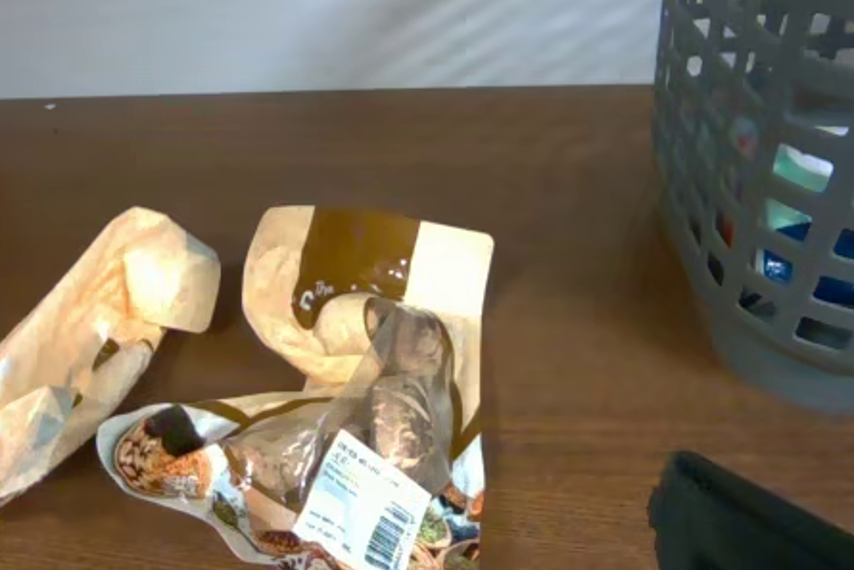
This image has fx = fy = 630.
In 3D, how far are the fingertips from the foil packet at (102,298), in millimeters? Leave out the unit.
271
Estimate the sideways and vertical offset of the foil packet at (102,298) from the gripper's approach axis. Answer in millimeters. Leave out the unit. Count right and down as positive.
[-130, 88]
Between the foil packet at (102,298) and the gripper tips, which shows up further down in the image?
the gripper tips
